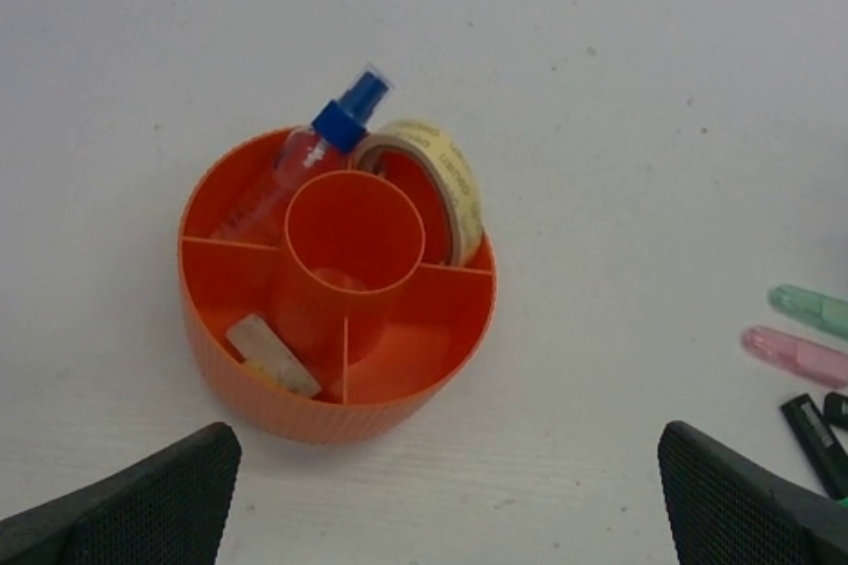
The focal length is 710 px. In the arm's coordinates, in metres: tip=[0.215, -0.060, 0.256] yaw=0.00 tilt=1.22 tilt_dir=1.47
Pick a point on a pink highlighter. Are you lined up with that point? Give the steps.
Pink highlighter: at (812, 361)
Going straight down, the gripper lands at: (325, 562)
Offset right in the image ≈ 0.331 m
Offset up in the image ≈ 0.146 m
Image right, in the arm's axes = (cos(yaw), sin(yaw)) = (cos(0.00), sin(0.00)) = (1.000, 0.000)
Image up, in the arm's axes = (-sin(yaw), cos(yaw)) = (0.000, 1.000)
Move = offset right * image right + offset up * image up = 0.331 * (1.000, 0.000) + 0.146 * (0.000, 1.000) = (0.331, 0.146) m
Target = tip + move = (0.215, -0.060) + (0.331, 0.146) = (0.546, 0.086) m
Length of the move = sqrt(0.331^2 + 0.146^2) = 0.362 m
Lined up (within 0.02 m)? 0.362 >= 0.02, so no
